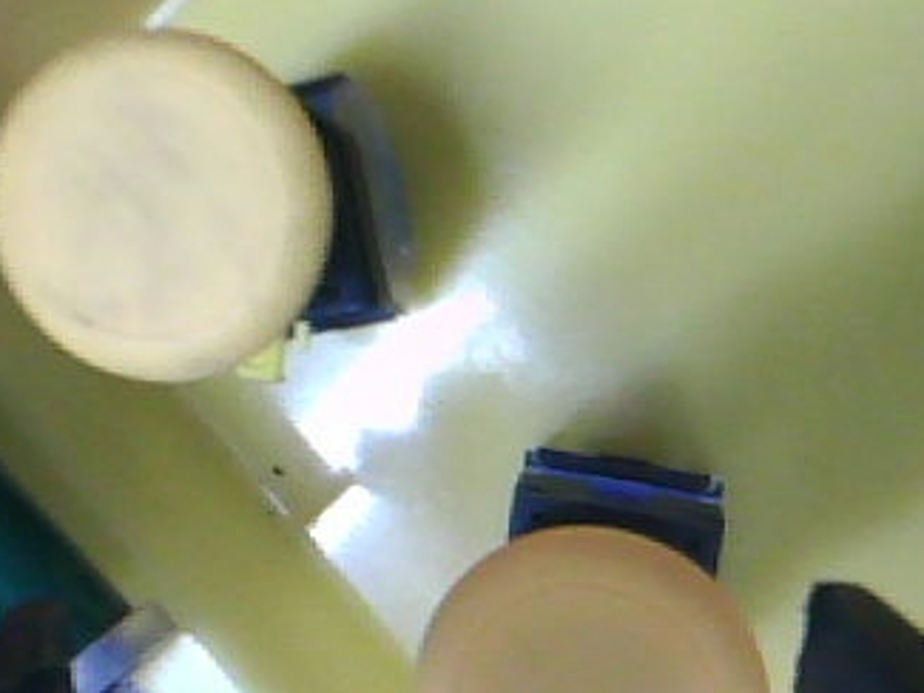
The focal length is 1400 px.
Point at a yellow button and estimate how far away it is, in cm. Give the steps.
Position in the image: (160, 197)
Endpoints: (117, 37), (202, 376)
Size in pixels = √((202 − 117)² + (376 − 37)²) = 349 px
Actual size ≈ 3.8 cm
Depth = focal length × actual size / size in pixels = 1400 × 3.8 / 349 = 15.2 cm
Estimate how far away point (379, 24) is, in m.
0.224
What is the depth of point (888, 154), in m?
0.214
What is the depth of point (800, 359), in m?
0.218
